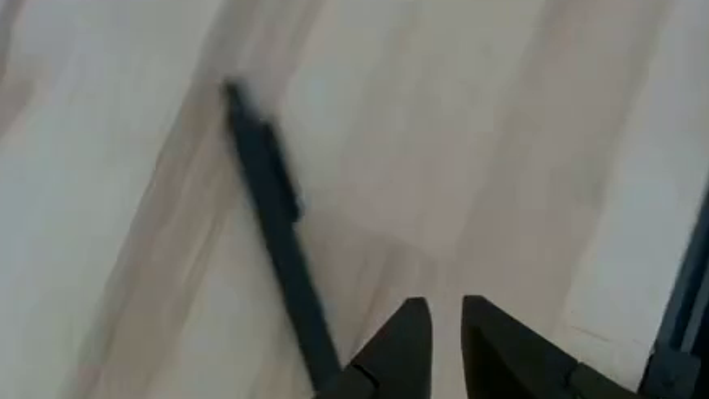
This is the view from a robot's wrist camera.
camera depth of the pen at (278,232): 14.4cm
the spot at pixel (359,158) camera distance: 15.2cm
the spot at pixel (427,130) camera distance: 15.7cm
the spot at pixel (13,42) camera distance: 13.1cm
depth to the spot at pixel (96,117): 13.6cm
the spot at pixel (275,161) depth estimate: 14.4cm
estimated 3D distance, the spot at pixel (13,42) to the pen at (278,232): 7.7cm
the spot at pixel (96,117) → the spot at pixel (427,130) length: 8.8cm
